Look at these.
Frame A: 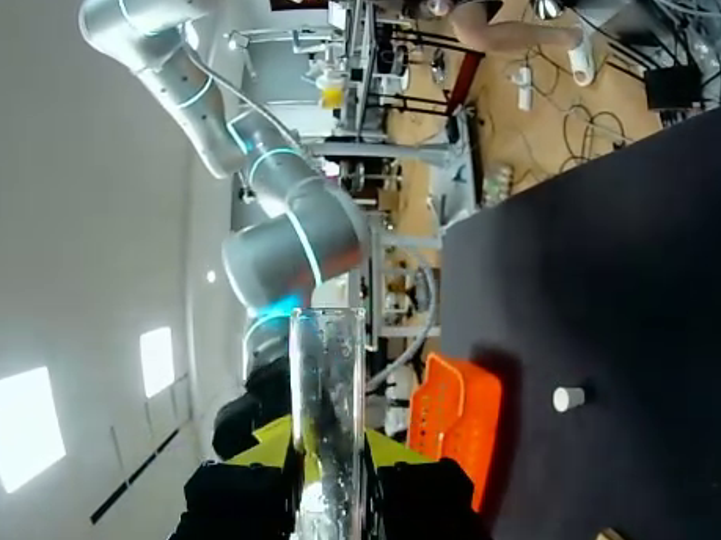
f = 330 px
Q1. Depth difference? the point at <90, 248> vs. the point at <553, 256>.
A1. The point at <90, 248> is farther by 1.48 meters.

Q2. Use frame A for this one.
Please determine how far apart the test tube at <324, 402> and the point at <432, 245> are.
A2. About 1.88 meters, straight-line.

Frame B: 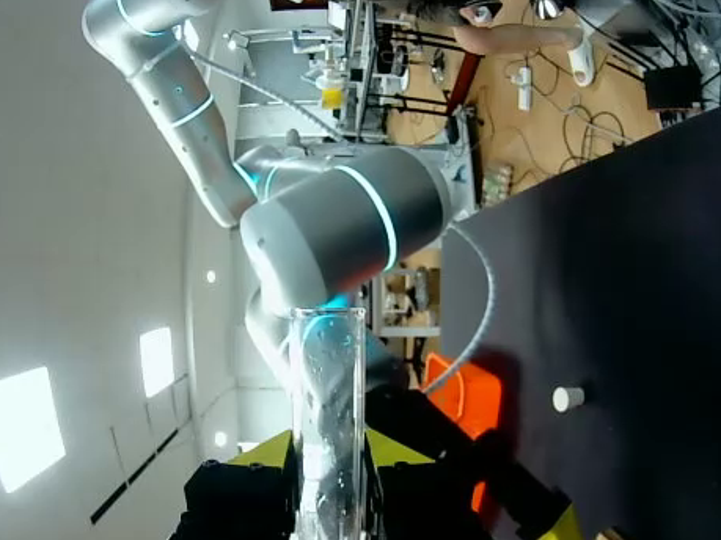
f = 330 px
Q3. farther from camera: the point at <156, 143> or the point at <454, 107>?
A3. The point at <156, 143>, it's more distant.

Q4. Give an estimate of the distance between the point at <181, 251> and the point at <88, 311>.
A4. ~1.80 meters

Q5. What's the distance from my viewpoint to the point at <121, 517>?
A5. Somewhere near 1.55 meters.

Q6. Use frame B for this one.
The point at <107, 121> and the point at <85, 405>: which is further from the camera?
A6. the point at <107, 121>

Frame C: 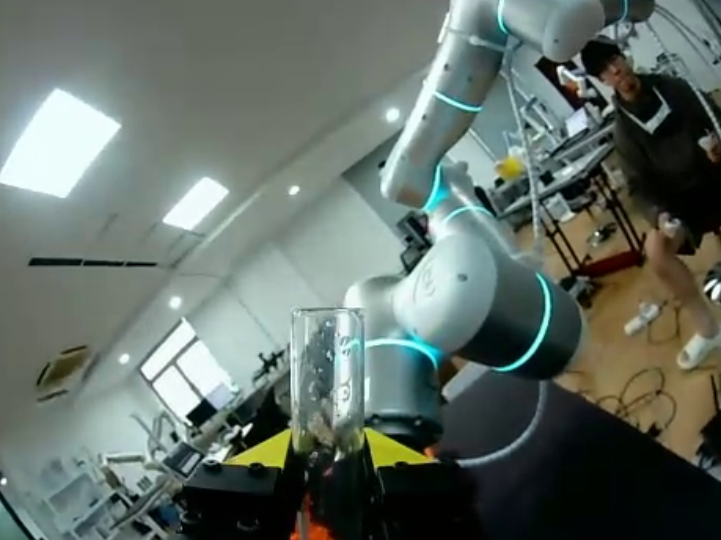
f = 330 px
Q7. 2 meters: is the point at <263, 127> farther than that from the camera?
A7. Yes.

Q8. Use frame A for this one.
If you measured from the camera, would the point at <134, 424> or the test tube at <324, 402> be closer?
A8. The test tube at <324, 402> is the nearer one.

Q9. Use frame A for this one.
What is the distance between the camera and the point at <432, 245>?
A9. Around 1.91 meters.

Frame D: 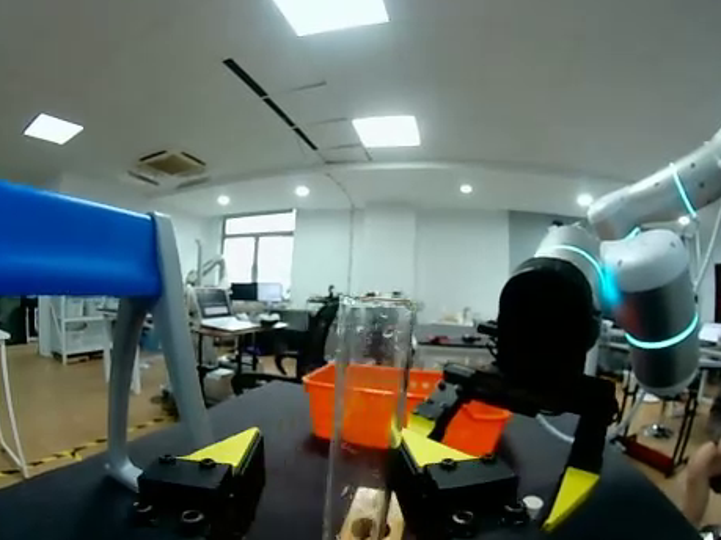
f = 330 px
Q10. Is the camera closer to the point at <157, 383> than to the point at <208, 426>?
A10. No.

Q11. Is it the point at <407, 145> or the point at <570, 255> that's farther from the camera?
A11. Looks like the point at <407, 145>.

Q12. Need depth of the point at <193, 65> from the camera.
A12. Looks like 1.92 meters.

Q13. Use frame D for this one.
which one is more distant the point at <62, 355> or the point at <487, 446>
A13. The point at <62, 355>, it's more distant.

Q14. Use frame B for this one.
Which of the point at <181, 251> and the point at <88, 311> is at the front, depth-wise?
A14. The point at <88, 311> sits closer.

